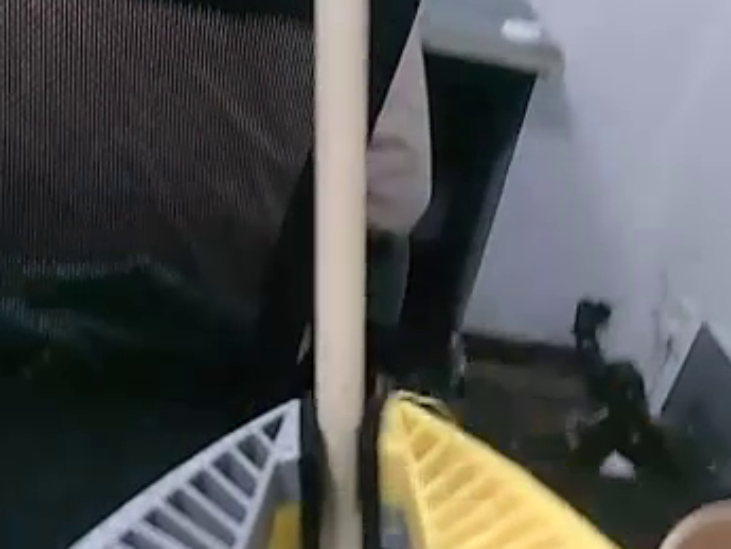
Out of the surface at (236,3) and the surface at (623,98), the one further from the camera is the surface at (623,98).
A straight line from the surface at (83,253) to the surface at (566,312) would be 115.5 cm long.
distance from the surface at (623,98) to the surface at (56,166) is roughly 109.0 cm
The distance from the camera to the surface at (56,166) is 52.1 cm.
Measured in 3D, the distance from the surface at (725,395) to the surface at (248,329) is 81.3 cm.
